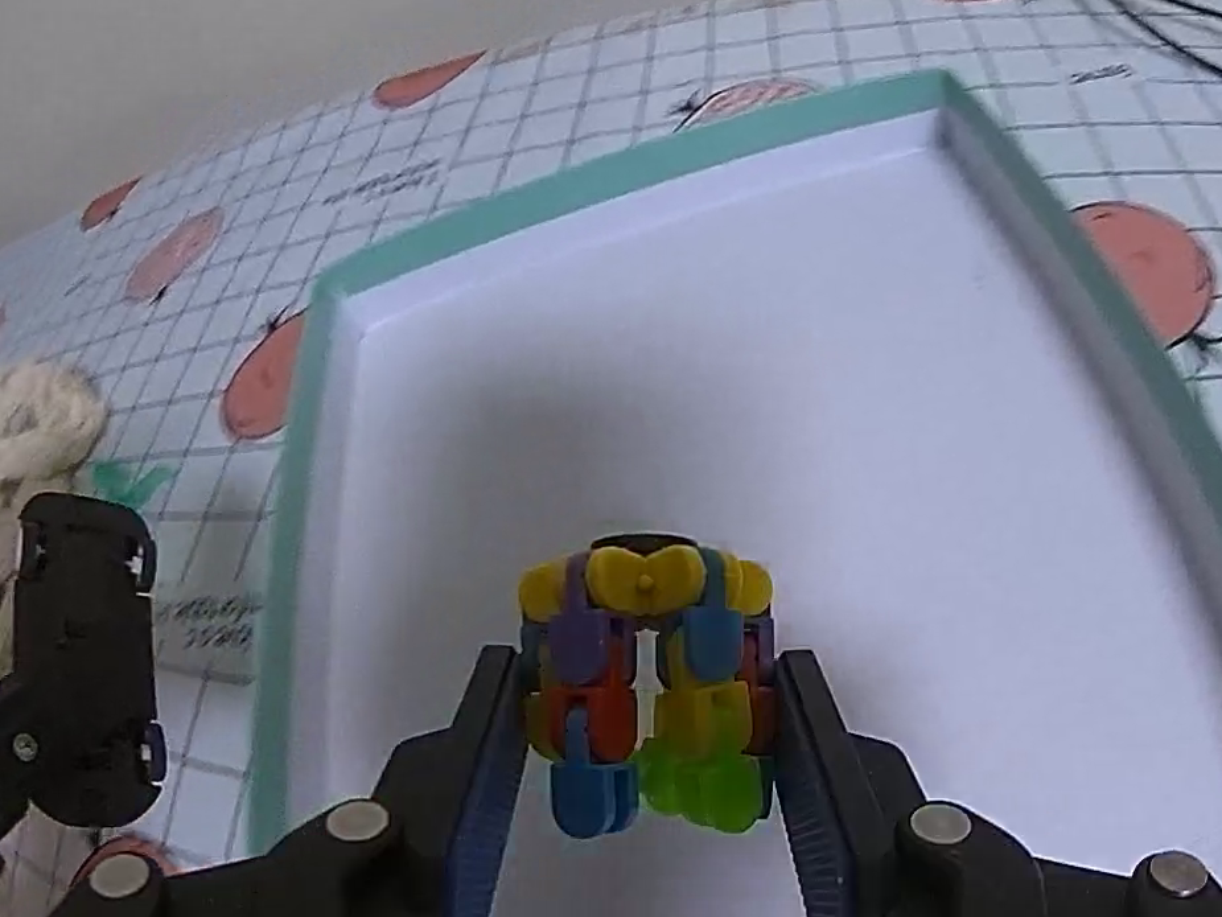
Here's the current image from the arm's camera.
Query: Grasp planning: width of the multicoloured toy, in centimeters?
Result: 3.2
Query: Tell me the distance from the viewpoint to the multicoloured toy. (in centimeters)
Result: 11.1
